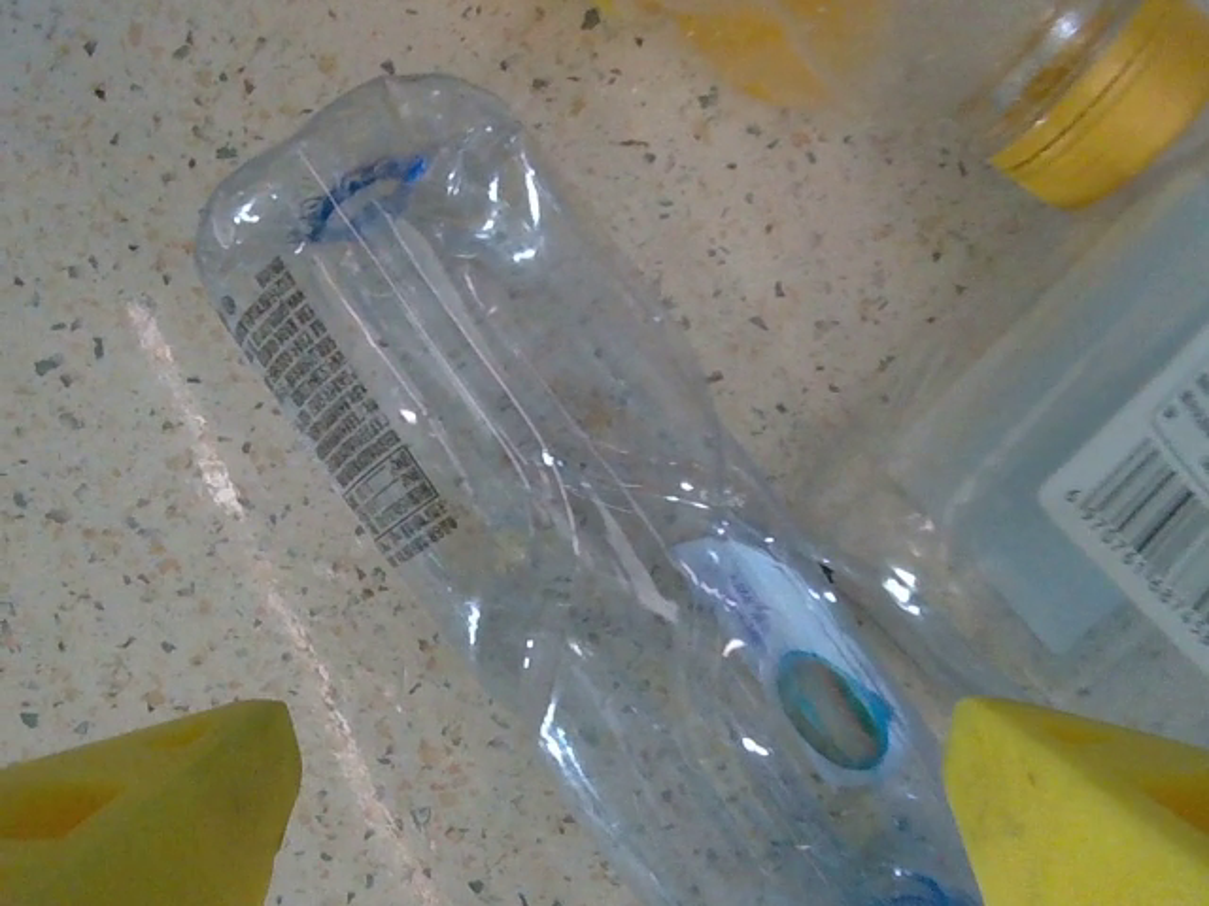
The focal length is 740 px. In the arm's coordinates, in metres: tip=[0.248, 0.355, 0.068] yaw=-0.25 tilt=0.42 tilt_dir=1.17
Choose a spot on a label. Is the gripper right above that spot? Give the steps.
Label: pixel (1130, 495)
Going straight down, the gripper lands at: (598, 621)
Error right in the image ≈ 0.070 m
Error up in the image ≈ 0.028 m
Image right, in the arm's axes = (cos(yaw), sin(yaw)) = (cos(-0.25), sin(-0.25)) = (0.969, -0.247)
Image up, in the arm's axes = (-sin(yaw), cos(yaw)) = (0.247, 0.969)
Move = error right × image right + error up × image up = 0.070 × (0.969, -0.247) + 0.028 × (0.247, 0.969) = (0.075, 0.010) m
New position = tip + move = (0.248, 0.355) + (0.075, 0.010) = (0.323, 0.365) m
Length of the move = √(0.075² + 0.010²) = 0.076 m
Lined up (within 0.02 m)? 0.076 ≥ 0.02, so no
